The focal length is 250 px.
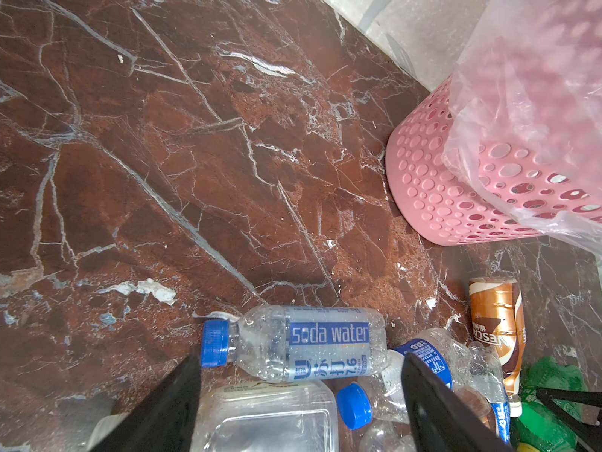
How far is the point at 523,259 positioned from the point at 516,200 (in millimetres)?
345

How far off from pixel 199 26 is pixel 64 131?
7.28 inches

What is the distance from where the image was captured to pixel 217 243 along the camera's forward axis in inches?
9.69

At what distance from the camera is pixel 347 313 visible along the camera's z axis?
227mm

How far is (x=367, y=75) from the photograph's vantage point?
0.412 metres

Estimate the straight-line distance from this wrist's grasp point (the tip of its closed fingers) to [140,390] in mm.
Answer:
173

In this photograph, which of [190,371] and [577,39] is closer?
[190,371]

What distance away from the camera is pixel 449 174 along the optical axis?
0.283 m

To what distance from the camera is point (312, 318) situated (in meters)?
0.212

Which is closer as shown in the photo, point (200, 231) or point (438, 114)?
point (200, 231)

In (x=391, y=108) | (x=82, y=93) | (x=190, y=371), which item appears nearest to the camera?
(x=190, y=371)

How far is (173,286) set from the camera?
22.1cm

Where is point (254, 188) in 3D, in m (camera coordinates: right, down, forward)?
(-0.051, -0.038, 0.277)

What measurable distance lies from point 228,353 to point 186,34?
1.042 ft

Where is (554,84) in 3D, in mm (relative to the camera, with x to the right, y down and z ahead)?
(176, -92, 176)

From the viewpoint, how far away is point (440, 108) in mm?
288

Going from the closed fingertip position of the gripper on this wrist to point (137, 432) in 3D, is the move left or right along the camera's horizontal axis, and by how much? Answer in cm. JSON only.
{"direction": "left", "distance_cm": 3.9}

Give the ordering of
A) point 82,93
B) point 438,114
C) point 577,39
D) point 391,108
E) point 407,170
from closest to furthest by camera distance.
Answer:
1. point 577,39
2. point 82,93
3. point 438,114
4. point 407,170
5. point 391,108

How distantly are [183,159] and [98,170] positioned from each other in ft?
0.225

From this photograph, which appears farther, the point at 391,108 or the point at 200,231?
the point at 391,108

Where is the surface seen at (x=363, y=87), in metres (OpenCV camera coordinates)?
(0.098, -0.203, 0.399)

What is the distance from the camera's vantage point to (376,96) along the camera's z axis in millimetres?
408

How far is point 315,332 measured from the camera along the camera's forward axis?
0.209 m

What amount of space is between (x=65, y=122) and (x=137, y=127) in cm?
5.2

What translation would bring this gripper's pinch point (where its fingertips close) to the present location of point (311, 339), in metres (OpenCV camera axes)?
(0.009, 0.036, 0.112)

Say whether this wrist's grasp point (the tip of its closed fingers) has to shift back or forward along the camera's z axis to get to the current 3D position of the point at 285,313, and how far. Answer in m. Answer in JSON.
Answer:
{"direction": "forward", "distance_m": 0.113}

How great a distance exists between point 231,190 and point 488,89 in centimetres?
24.6
